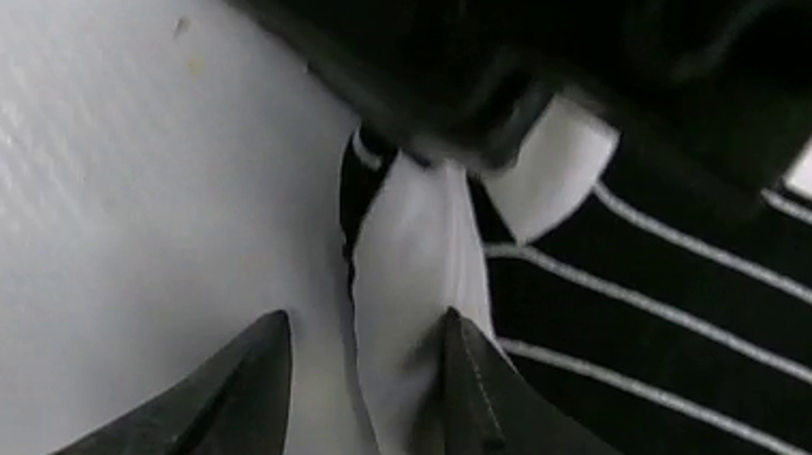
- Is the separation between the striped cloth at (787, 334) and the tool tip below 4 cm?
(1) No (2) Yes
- 1
